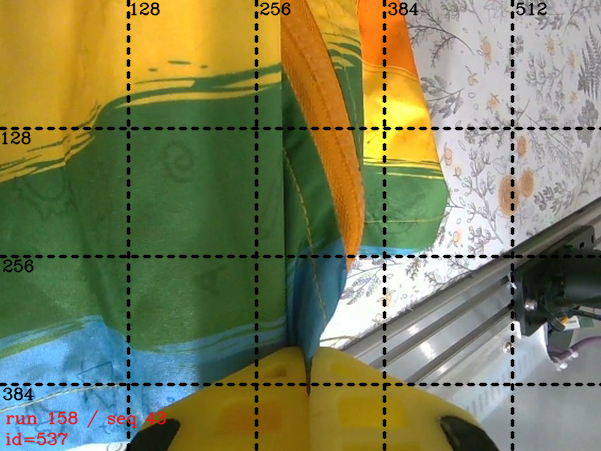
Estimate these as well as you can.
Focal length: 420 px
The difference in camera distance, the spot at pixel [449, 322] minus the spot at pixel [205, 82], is two hundred fifty-four millimetres.
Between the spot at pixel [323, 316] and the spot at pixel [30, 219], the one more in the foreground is the spot at pixel [323, 316].
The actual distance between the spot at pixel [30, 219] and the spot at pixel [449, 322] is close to three hundred thirteen millimetres.
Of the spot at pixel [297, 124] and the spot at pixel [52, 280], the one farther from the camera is the spot at pixel [52, 280].
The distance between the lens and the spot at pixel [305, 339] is eighty-nine millimetres.
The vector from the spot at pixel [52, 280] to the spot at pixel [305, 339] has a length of eighty-eight millimetres.
